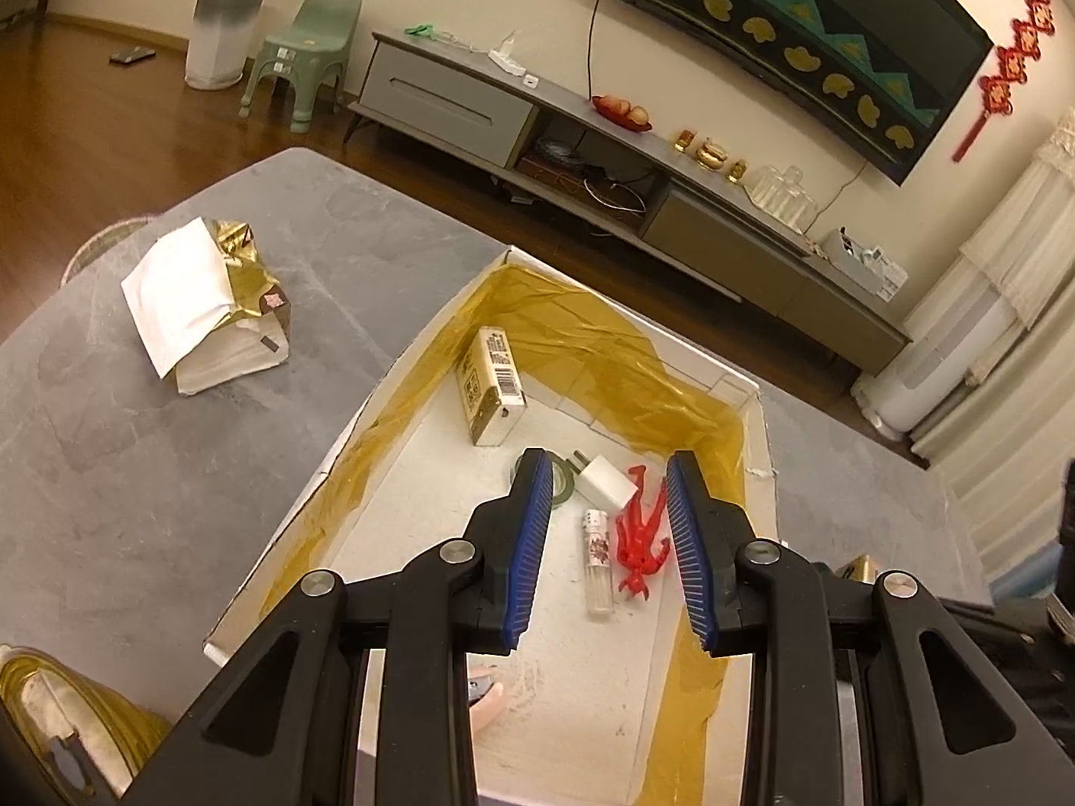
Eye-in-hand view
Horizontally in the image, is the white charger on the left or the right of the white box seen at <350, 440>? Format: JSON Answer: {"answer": "right"}
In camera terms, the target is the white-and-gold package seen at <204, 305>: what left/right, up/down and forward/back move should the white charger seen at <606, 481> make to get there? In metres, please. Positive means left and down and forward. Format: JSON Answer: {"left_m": 0.260, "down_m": -0.128, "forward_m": -0.123}
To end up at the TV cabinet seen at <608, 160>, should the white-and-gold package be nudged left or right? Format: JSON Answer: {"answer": "right"}
